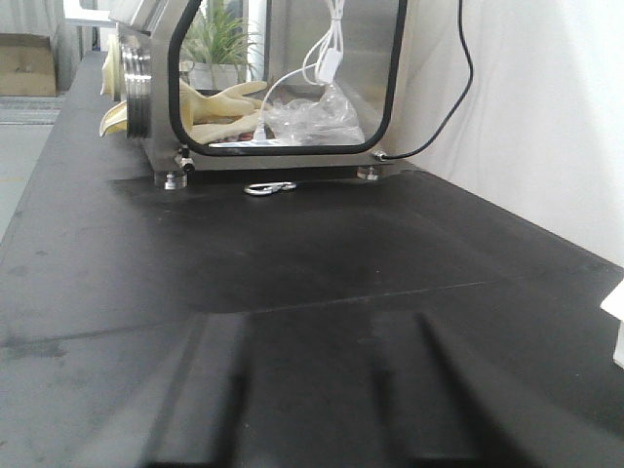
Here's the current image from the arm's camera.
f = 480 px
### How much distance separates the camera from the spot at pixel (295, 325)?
0.471 m

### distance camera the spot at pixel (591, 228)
0.695 m

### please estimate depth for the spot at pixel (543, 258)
0.685 m

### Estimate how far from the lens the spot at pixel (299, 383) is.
0.391 m

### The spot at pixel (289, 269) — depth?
0.580 m

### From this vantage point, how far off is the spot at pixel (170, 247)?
0.601 m

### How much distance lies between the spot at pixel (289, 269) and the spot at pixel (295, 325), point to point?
0.118 m

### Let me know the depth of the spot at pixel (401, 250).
0.668 m

